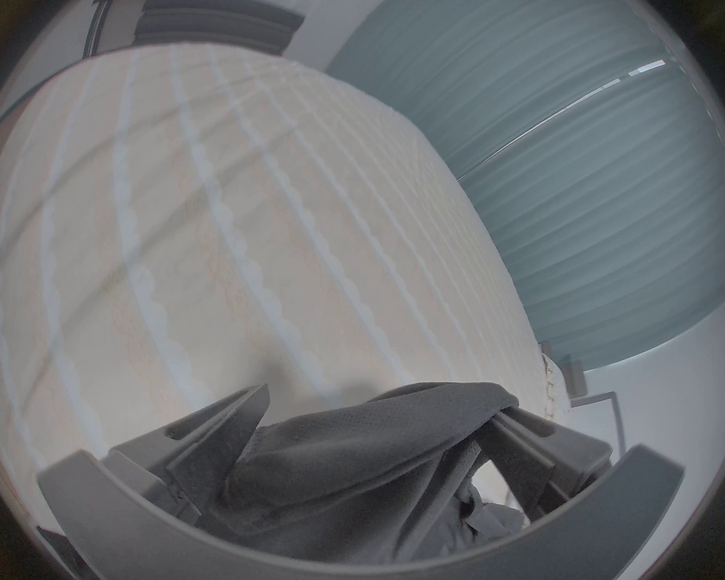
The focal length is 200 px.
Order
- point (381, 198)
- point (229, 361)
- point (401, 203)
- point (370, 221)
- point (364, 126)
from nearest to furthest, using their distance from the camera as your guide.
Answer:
point (229, 361), point (370, 221), point (381, 198), point (401, 203), point (364, 126)

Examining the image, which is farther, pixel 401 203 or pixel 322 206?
pixel 401 203

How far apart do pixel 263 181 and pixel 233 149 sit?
0.05 meters

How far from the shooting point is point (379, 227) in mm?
269

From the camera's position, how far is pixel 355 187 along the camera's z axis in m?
0.27

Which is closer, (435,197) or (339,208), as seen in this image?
(339,208)

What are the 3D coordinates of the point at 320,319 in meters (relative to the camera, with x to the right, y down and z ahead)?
(-0.035, 0.024, 0.166)

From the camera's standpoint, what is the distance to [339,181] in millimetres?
250

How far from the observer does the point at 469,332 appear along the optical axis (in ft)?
1.11

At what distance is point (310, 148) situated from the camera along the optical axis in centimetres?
23.9

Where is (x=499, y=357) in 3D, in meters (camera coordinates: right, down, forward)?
(0.323, 0.159, 0.406)

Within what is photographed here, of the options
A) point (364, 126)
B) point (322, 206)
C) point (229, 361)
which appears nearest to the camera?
point (229, 361)

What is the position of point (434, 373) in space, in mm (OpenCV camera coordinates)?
(91, 105, 233)

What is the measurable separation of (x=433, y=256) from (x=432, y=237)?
53mm

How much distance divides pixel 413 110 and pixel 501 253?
117.9cm

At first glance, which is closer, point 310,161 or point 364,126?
point 310,161

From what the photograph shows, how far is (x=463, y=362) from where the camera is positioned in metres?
0.29

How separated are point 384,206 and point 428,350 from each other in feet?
0.72

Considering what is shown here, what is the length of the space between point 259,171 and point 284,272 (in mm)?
117

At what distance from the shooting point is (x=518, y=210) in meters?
1.01

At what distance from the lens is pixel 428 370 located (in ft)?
0.75

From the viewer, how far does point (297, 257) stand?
17.3 cm

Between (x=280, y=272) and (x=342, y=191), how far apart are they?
0.15 metres
